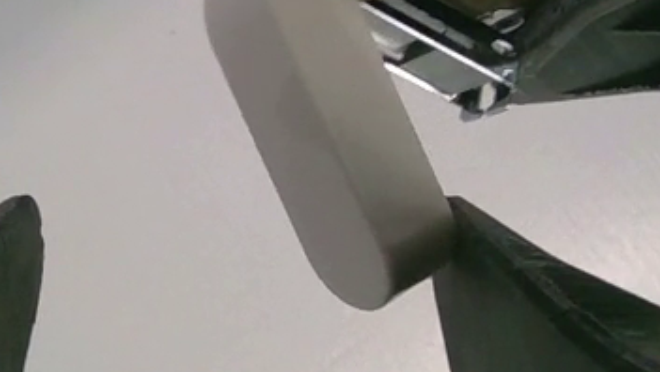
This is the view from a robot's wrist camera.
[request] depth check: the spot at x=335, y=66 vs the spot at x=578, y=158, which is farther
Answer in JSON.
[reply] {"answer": "spot at x=578, y=158"}
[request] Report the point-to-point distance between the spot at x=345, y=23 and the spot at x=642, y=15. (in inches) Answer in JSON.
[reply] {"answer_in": 1.9}
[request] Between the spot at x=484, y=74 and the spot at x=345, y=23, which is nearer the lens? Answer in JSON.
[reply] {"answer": "spot at x=345, y=23"}
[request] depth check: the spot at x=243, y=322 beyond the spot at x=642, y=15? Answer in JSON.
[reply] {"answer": true}
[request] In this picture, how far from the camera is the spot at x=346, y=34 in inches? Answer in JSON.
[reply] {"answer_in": 4.9}
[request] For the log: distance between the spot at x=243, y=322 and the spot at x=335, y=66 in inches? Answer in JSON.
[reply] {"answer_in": 6.4}
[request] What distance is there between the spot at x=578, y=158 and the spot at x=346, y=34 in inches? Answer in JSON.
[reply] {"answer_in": 7.5}
